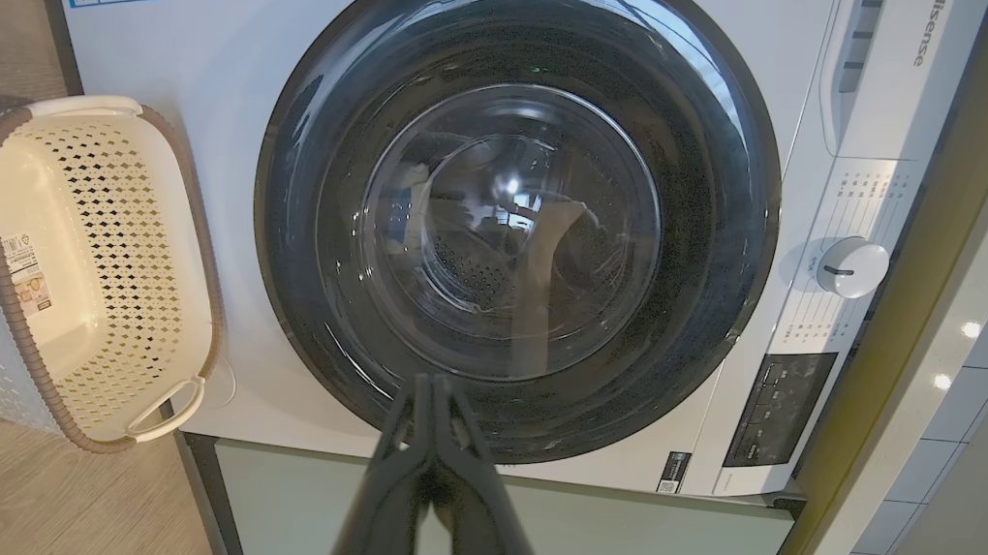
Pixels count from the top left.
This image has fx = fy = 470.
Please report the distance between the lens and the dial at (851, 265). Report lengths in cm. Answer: approximately 40.3 cm
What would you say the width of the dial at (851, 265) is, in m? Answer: approximately 0.057 m
